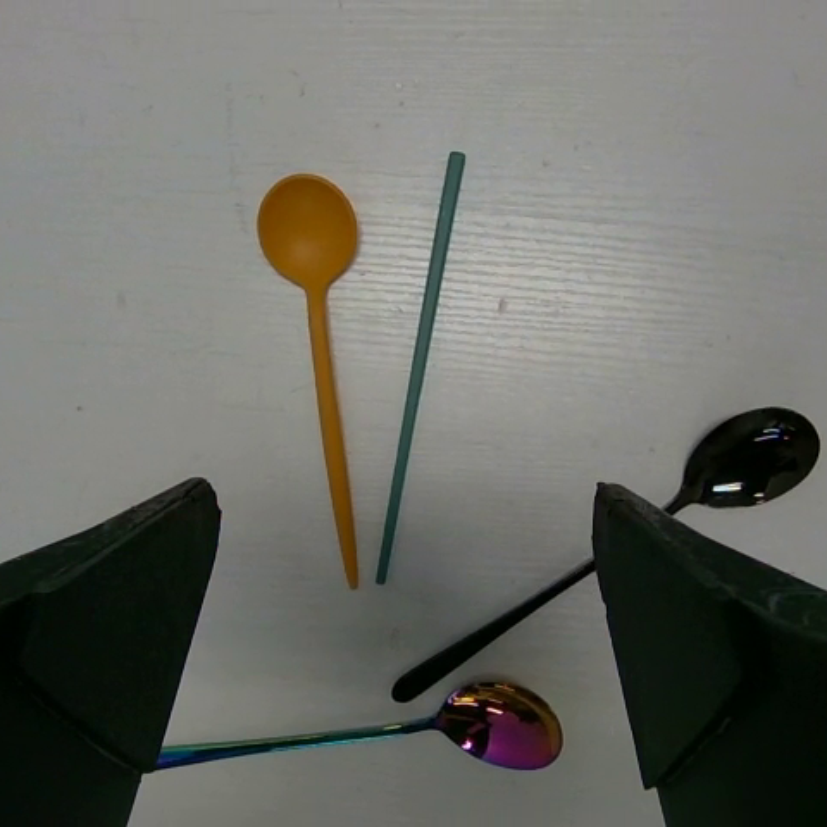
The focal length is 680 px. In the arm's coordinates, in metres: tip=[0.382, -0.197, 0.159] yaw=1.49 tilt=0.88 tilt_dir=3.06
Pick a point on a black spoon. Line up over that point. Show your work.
Black spoon: at (758, 455)
Where the gripper would land: (414, 457)
Error right in the picture ≈ 0.141 m
Error up in the picture ≈ 0.003 m
Picture right, in the arm's axes = (cos(yaw), sin(yaw)) = (cos(1.49), sin(1.49)) = (0.081, 0.997)
Picture up, in the arm's axes = (-sin(yaw), cos(yaw)) = (-0.997, 0.081)
Move = error right · picture right + error up · picture up = 0.141 · (0.081, 0.997) + 0.003 · (-0.997, 0.081) = (0.008, 0.141) m
Goal = tip + move = (0.382, -0.197) + (0.008, 0.141) = (0.390, -0.056) m
Distance to move = √(0.008² + 0.141²) = 0.141 m
Lined up already (within 0.02 m)? 0.141 ≥ 0.02, so no
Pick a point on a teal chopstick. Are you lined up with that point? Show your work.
Teal chopstick: at (457, 162)
Where the gripper would land: (414, 457)
Error right in the picture ≈ 0.018 m
Error up in the picture ≈ 0.126 m
Picture right, in the arm's axes = (cos(yaw), sin(yaw)) = (cos(1.49), sin(1.49)) = (0.081, 0.997)
Picture up, in the arm's axes = (-sin(yaw), cos(yaw)) = (-0.997, 0.081)
Move = error right · picture right + error up · picture up = 0.018 · (0.081, 0.997) + 0.126 · (-0.997, 0.081) = (-0.124, 0.028) m
Goal = tip + move = (0.382, -0.197) + (-0.124, 0.028) = (0.258, -0.169) m
Distance to move = √((-0.124)² + 0.028²) = 0.127 m
Lined up (within 0.02 m)? 0.127 ≥ 0.02, so no
